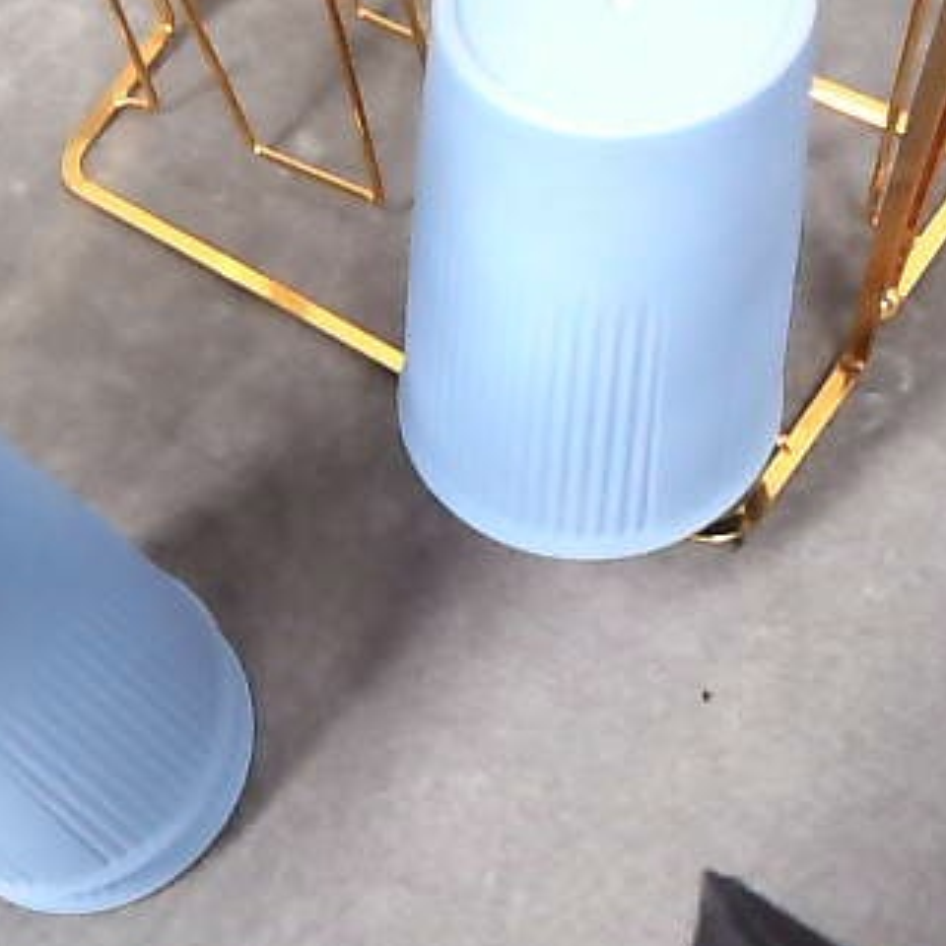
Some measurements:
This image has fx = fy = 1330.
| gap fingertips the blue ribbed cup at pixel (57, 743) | 13.4 cm. |
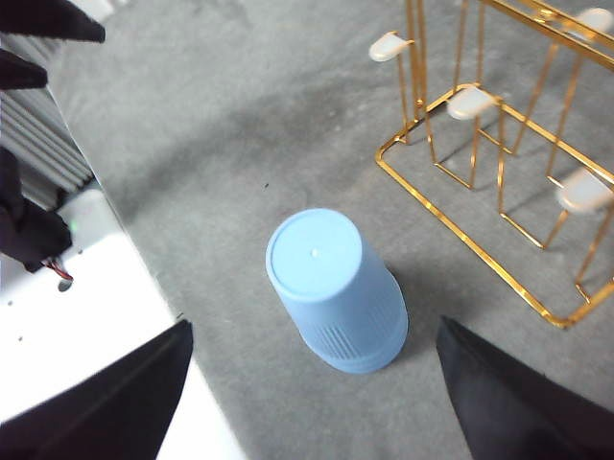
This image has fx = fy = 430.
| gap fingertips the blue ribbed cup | 11.2 cm. |
